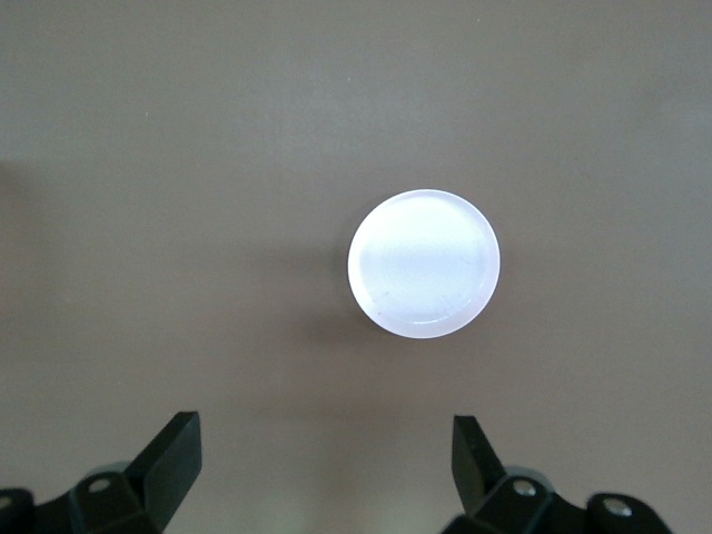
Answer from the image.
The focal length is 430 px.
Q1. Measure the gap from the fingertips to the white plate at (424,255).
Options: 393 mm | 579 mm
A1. 393 mm

